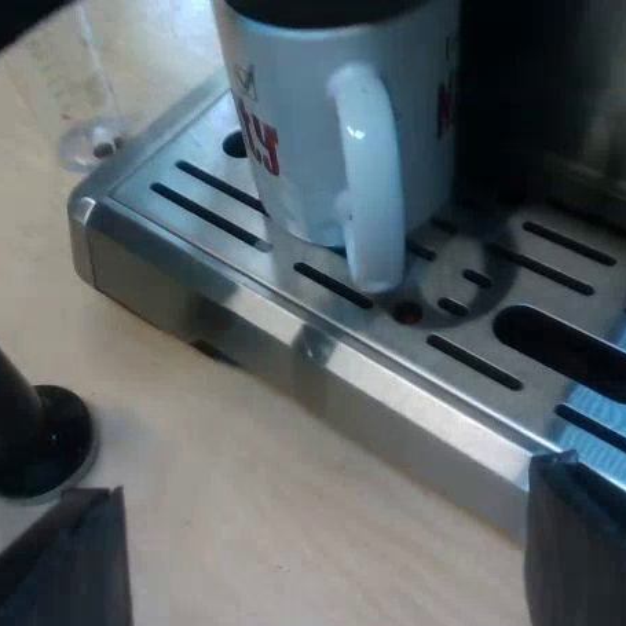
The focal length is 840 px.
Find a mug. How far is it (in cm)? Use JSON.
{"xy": [315, 124], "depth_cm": 27.0}
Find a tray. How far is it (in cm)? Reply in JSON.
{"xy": [410, 413], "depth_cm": 28.3}
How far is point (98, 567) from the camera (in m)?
0.104
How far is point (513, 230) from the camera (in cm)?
31.2
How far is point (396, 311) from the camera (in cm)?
30.0
